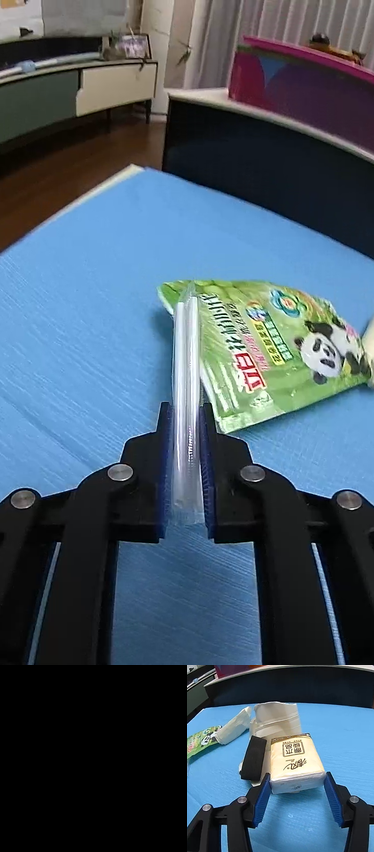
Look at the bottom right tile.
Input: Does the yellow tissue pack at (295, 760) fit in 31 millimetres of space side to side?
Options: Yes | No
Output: No
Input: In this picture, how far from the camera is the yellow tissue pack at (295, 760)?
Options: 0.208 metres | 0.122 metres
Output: 0.122 metres
